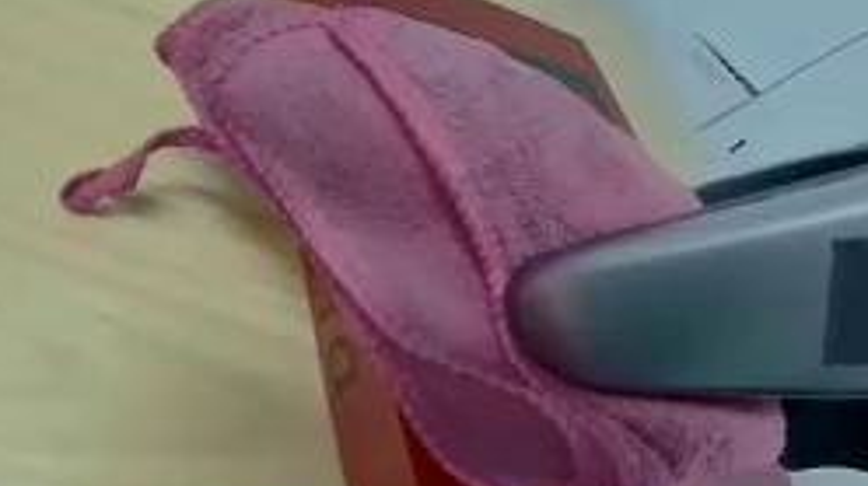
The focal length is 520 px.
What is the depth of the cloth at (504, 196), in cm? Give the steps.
True size ≈ 6.6 cm
Edge pixels: (386, 367), (575, 94)
Size in pixels = sqrt((575 - 386)^2 + (367 - 94)^2) = 332 px
Depth = focal length * true size / size in pixels = 520 * 6.6 / 332 = 10.3 cm
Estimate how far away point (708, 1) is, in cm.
101.2
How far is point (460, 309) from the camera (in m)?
0.100
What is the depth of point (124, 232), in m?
0.134
